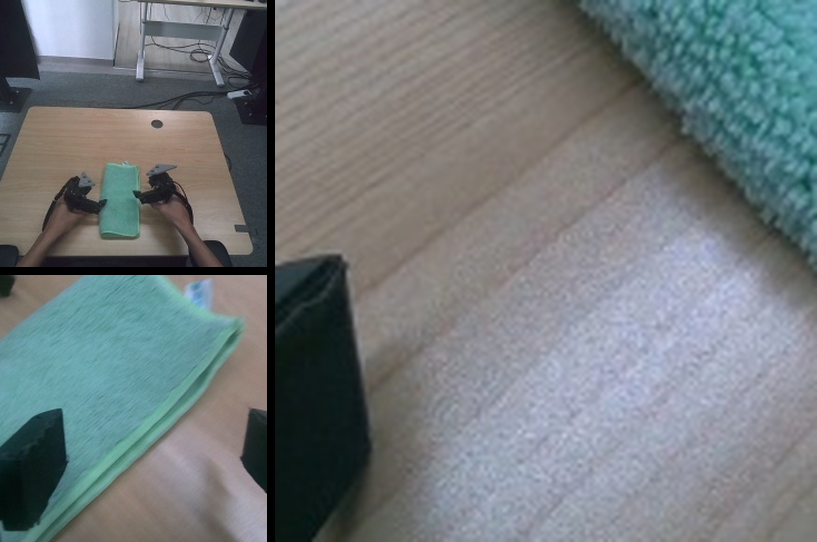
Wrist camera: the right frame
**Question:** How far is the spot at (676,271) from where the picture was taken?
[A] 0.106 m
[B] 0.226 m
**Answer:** [A]

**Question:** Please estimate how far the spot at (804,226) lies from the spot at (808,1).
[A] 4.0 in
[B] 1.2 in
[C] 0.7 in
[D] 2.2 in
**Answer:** [B]

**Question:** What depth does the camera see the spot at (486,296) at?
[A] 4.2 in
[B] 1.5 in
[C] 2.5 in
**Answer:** [A]

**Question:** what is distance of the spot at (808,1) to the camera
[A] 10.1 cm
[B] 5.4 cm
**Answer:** [A]

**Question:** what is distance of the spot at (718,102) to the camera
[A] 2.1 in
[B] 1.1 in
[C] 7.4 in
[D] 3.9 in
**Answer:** [D]

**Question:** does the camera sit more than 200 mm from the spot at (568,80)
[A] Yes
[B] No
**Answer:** [B]

